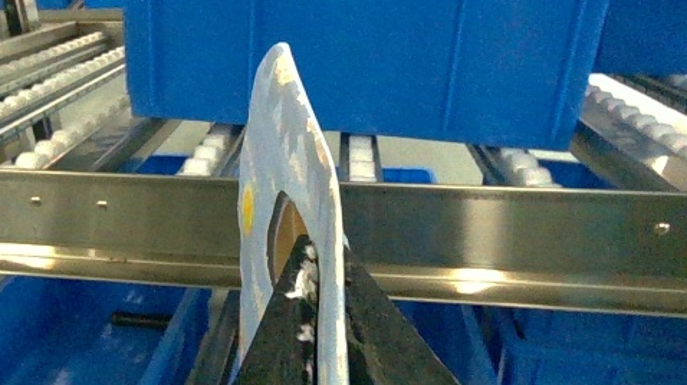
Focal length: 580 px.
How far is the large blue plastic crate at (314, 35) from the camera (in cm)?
55.3
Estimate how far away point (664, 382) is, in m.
0.800
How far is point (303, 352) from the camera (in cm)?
7.2
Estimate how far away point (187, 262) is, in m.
0.502
